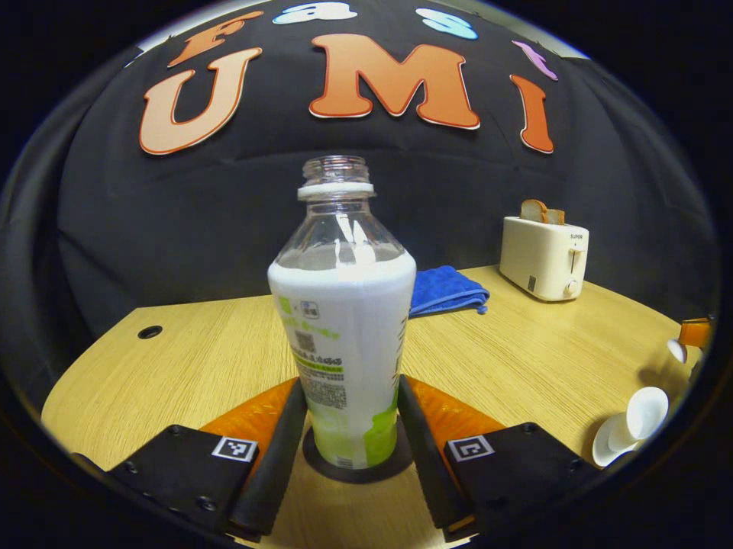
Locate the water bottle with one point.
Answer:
(341, 320)

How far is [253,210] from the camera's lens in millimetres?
405

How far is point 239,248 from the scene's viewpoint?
1.390ft

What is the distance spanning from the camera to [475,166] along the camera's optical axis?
1.395 ft

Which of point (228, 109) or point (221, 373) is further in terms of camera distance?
point (228, 109)

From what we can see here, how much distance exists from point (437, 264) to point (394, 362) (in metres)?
0.46

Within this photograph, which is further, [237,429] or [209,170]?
[209,170]

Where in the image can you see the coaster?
(358, 475)

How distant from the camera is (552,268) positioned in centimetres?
32.3

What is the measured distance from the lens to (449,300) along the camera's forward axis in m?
0.36

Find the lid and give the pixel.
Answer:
(677,350)

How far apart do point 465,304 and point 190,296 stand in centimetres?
54.3

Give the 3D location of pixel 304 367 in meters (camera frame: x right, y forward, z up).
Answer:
(-0.027, 0.097, -0.047)

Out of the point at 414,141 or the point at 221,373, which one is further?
the point at 414,141

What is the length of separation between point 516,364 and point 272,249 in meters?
0.45

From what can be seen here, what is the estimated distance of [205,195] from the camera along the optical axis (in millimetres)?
368

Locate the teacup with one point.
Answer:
(633, 423)

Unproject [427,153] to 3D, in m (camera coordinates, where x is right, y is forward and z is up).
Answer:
(0.125, 0.417, 0.270)

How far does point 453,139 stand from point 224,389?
590 millimetres

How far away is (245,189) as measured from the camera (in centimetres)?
38.6

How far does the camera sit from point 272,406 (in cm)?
10.1

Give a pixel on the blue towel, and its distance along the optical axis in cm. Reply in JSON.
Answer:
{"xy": [446, 290], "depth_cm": 38.2}
